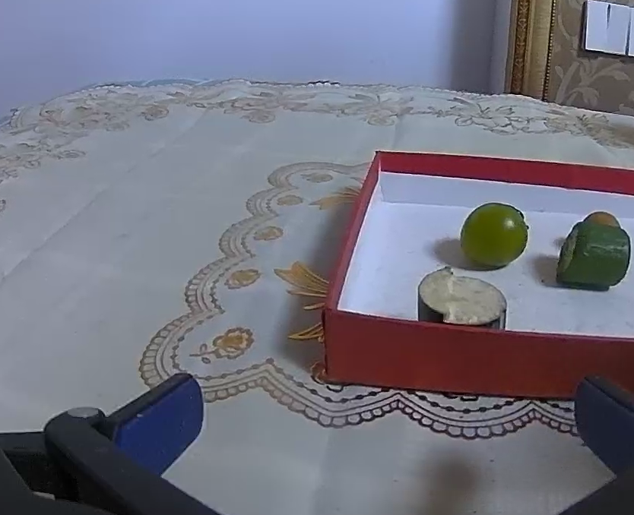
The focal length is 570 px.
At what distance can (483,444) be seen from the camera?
7.32 inches

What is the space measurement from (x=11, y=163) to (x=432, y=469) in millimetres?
461

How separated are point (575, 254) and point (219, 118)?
0.411 m

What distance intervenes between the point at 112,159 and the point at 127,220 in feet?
0.448

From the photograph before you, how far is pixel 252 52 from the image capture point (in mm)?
961

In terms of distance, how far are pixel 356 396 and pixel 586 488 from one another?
91 millimetres

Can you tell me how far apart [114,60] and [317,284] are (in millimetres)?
876

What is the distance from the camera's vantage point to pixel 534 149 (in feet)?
1.583

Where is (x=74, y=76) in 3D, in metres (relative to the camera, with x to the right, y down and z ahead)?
(-0.476, -0.340, 0.982)

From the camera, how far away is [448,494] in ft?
0.549

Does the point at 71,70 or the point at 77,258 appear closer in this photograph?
the point at 77,258

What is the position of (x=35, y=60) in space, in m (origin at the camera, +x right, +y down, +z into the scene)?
(-0.564, -0.376, 0.968)

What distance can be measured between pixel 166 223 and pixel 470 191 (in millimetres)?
197

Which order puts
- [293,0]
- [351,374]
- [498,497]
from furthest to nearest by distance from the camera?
1. [293,0]
2. [351,374]
3. [498,497]

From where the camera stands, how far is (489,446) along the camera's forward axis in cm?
18.5

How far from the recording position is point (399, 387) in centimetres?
21.3

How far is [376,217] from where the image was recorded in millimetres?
343

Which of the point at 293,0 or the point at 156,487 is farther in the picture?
the point at 293,0

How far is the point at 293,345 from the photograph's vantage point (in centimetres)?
23.7

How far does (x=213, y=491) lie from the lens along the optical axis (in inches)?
6.69

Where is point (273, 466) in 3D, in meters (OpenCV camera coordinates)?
(-0.016, 0.070, 0.180)

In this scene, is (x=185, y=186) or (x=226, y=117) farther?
(x=226, y=117)

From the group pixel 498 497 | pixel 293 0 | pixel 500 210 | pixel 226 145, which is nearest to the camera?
pixel 498 497
